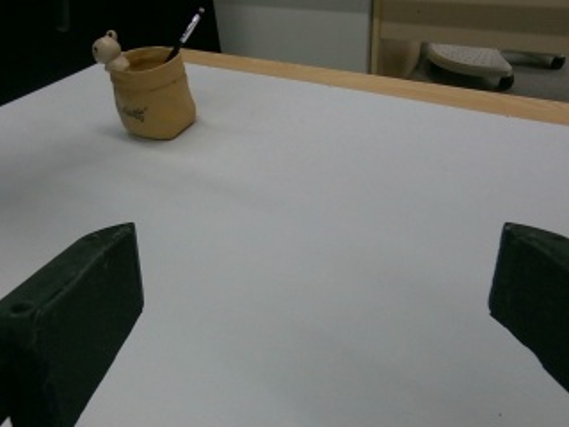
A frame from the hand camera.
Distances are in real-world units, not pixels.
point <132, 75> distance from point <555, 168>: 15.2 inches
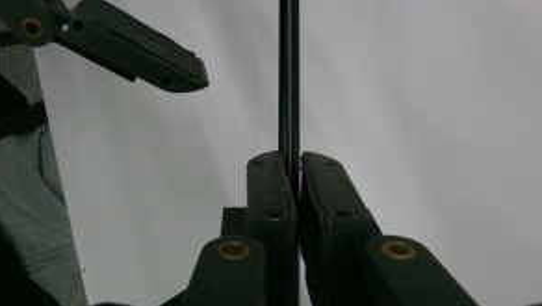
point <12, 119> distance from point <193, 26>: 10.6 inches
